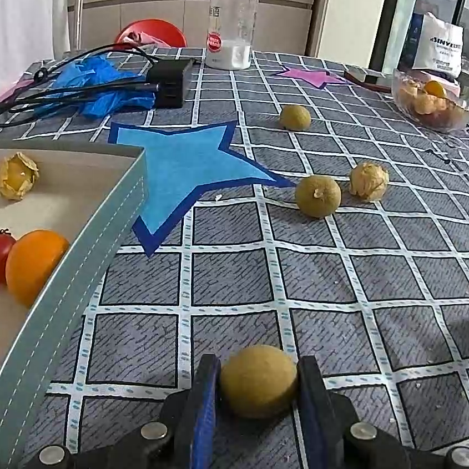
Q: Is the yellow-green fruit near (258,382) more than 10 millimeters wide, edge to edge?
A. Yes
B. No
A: A
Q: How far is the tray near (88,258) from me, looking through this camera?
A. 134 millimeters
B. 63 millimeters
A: A
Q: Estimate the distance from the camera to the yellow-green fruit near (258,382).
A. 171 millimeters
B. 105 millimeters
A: B
